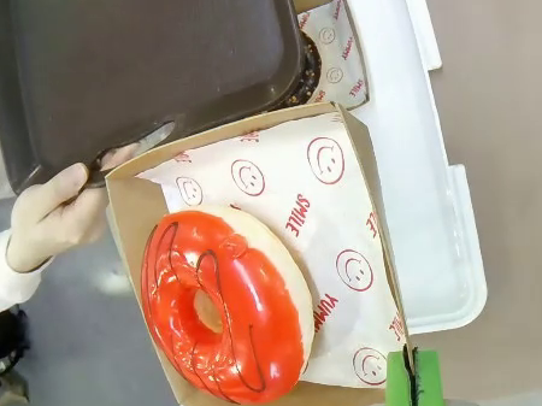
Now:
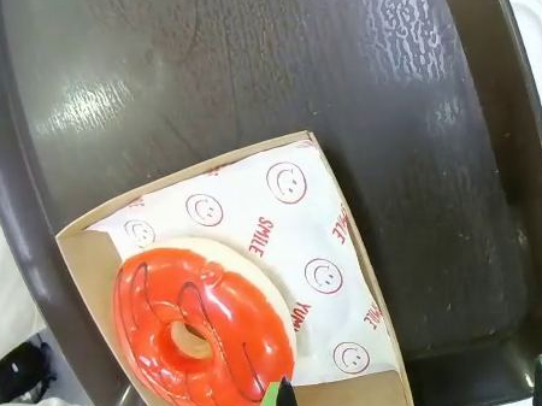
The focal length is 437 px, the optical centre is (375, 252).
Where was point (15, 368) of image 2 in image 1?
out of view
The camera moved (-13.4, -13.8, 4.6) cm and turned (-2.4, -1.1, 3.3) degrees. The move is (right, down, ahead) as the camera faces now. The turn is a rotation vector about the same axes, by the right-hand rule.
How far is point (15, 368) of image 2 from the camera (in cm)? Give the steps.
Same point in image 1: out of view, so can't triangulate
Estimated depth ≈ 183.4 cm
